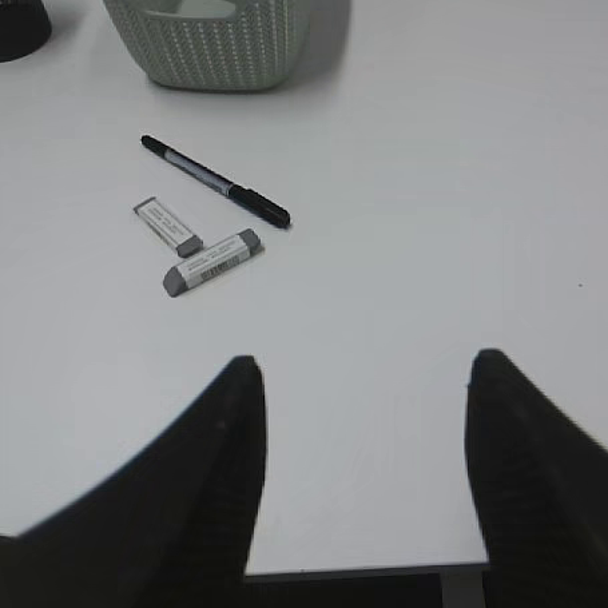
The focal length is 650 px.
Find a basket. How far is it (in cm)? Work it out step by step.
Pixel: (203, 28)
Edges: (118, 29), (306, 29)
Apparent span = 306 − 118 = 188 px
Physical span ≈ 13.7 cm
Distance = focal length × physical span ÷ apparent span = 650 × 13.7 ÷ 188 = 47.4 cm
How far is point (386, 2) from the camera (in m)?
0.61
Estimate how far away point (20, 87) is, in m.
0.53
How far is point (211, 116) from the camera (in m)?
0.51
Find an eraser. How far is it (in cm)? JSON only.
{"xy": [167, 227], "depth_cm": 42.9}
